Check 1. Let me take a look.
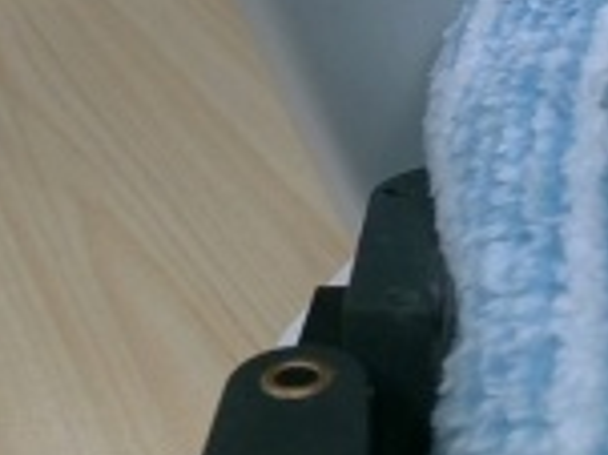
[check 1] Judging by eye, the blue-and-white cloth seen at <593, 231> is 7 centimetres from the camera.
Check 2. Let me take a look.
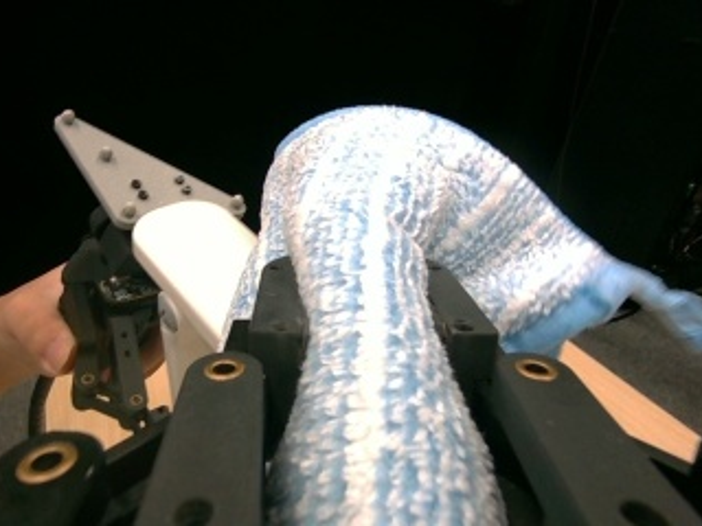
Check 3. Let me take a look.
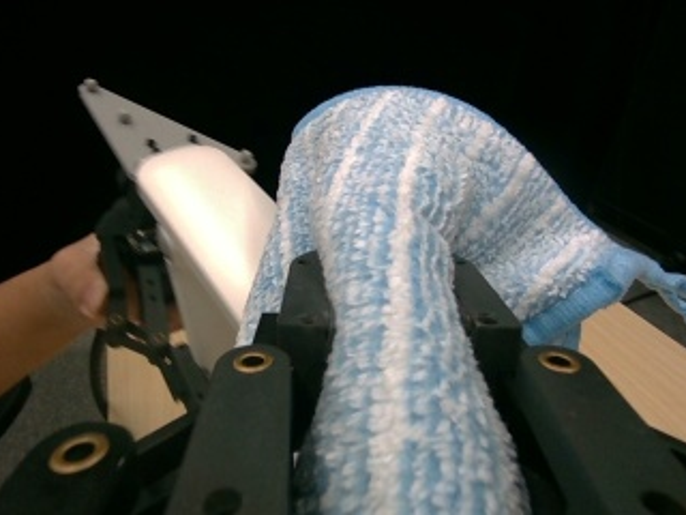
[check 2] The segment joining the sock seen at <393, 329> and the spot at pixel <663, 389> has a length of 181 centimetres.
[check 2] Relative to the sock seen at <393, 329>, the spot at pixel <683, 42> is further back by 130 centimetres.
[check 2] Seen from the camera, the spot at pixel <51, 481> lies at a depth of 5 centimetres.
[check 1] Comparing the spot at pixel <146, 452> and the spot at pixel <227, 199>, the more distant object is the spot at pixel <227, 199>.
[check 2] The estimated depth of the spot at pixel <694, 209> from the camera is 188 centimetres.
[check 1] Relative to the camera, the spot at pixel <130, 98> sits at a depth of 24 centimetres.
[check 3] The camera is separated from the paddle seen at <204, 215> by 16 centimetres.
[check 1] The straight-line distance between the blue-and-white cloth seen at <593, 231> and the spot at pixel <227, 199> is 14 centimetres.
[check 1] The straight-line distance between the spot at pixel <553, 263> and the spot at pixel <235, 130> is 15 centimetres.
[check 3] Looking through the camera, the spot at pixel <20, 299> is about 33 centimetres away.
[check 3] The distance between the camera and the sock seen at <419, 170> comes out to 10 centimetres.
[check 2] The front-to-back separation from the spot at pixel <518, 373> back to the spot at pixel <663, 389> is 149 centimetres.
